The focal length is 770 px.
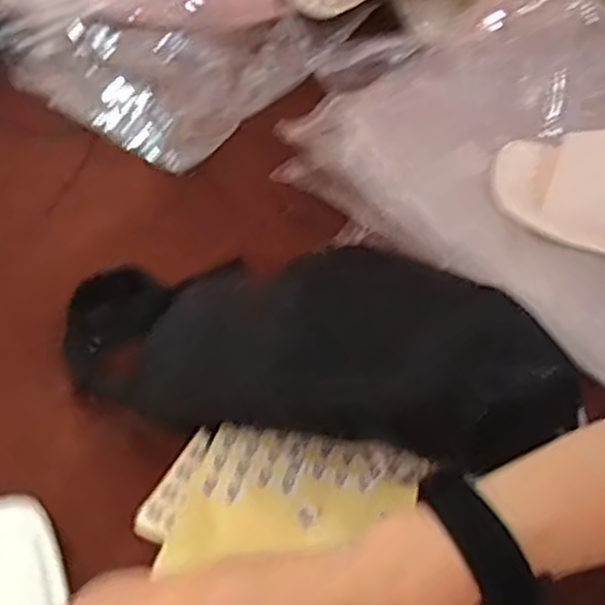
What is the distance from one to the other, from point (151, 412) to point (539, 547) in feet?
0.865

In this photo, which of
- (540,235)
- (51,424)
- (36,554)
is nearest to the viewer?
(36,554)

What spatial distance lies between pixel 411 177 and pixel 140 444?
10.18 inches

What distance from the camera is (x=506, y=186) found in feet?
1.856

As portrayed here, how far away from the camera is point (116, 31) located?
730 millimetres

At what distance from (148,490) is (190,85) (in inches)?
14.61

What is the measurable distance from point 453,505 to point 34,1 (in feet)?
2.279

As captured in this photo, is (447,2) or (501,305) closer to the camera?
(501,305)

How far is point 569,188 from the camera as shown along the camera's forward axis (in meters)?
0.546

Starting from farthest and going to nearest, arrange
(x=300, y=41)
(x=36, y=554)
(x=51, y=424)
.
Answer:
(x=300, y=41) → (x=51, y=424) → (x=36, y=554)

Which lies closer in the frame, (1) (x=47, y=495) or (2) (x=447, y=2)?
(1) (x=47, y=495)

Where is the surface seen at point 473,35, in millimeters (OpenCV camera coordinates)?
(147, -230, 637)

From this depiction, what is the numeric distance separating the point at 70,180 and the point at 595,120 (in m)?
0.433

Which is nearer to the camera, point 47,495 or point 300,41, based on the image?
point 47,495

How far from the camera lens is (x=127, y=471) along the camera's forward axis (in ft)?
1.557

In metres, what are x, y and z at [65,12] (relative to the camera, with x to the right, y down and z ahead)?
(-0.229, -0.285, 0.775)

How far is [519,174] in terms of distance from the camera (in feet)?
1.862

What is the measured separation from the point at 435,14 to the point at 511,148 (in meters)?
0.168

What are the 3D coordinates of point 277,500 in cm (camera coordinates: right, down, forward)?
(-1.3, 11.2, 44.6)

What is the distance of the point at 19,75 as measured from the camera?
28.28 inches

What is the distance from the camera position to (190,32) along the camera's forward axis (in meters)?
0.747

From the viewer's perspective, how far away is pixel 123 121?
2.177 feet

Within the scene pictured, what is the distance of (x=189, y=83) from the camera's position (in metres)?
0.686
